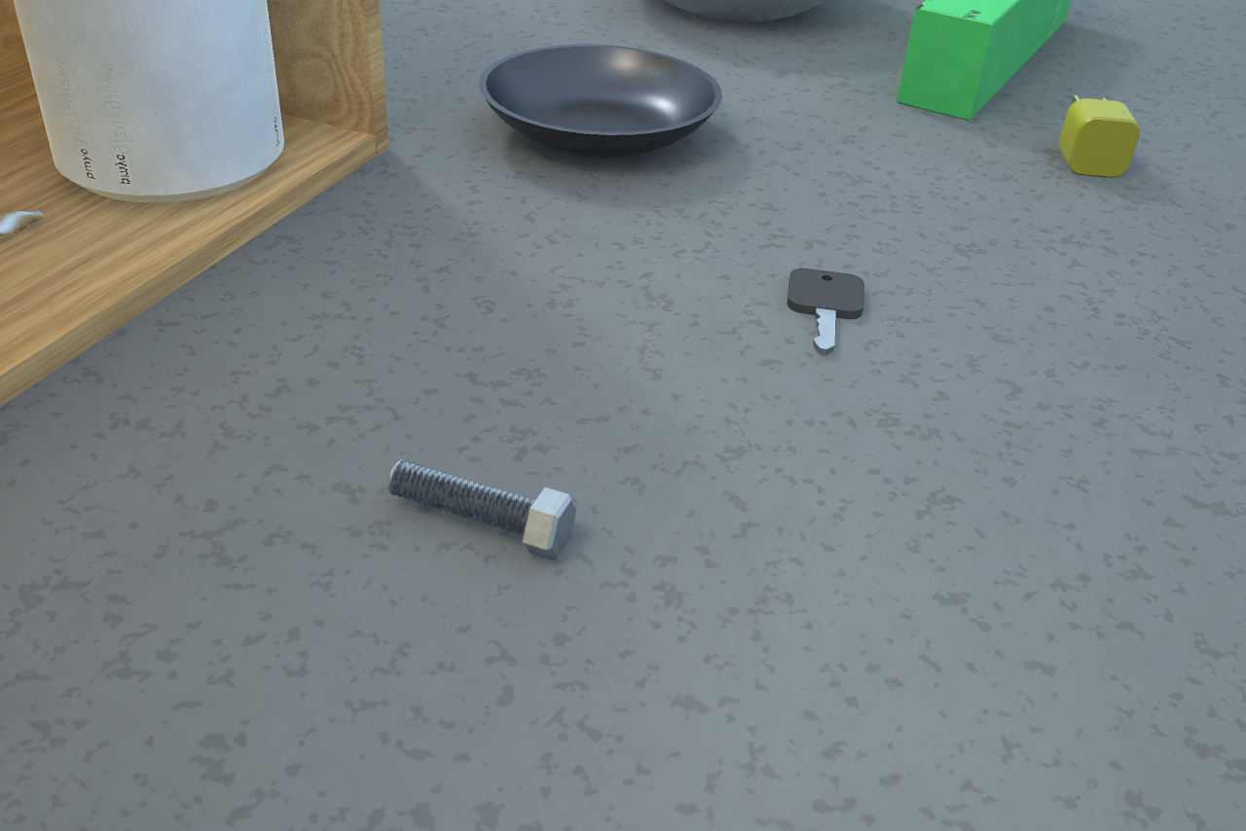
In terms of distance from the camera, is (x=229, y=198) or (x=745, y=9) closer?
(x=229, y=198)

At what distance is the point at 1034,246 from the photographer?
0.46 meters

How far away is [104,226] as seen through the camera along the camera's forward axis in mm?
412

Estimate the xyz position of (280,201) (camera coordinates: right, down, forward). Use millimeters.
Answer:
(-128, -80, 440)

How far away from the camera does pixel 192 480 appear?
0.32 metres

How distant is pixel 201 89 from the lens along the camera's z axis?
40.6 cm

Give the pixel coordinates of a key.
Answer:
(825, 301)

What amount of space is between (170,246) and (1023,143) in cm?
37.3

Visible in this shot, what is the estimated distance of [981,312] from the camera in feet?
1.36

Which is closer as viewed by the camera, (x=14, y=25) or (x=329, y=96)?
(x=329, y=96)

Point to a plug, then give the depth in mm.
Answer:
(1098, 137), 504 mm

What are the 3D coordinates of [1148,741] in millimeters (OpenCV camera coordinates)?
(119, 74, 265)

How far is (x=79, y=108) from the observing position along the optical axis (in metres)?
0.40

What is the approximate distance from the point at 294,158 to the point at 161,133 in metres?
0.07

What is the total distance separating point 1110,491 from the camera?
0.34m

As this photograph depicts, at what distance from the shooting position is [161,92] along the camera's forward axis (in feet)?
1.31

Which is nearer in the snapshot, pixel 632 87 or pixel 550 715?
pixel 550 715

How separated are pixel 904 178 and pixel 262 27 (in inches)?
10.48

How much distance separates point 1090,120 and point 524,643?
36.2 cm
